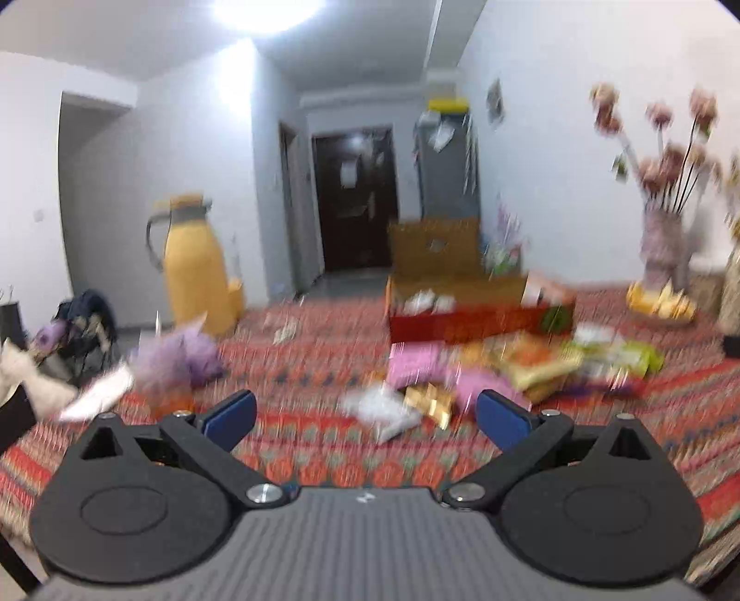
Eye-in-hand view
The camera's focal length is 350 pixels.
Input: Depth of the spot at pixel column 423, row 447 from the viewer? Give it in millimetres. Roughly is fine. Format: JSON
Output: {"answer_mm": 331}
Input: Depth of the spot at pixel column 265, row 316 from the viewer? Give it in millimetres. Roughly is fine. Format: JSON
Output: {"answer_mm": 823}
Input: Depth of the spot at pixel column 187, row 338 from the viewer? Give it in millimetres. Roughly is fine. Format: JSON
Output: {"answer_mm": 497}
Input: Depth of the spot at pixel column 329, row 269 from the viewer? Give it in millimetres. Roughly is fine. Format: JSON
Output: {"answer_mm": 5188}
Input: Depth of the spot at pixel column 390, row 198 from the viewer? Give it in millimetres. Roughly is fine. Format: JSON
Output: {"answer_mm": 4832}
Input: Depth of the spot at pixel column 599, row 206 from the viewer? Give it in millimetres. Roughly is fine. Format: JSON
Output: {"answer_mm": 1139}
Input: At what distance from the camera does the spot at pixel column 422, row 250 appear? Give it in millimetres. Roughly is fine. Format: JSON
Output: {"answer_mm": 1437}
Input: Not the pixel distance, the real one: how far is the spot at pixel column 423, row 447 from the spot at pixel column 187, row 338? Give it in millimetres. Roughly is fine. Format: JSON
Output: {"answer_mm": 394}
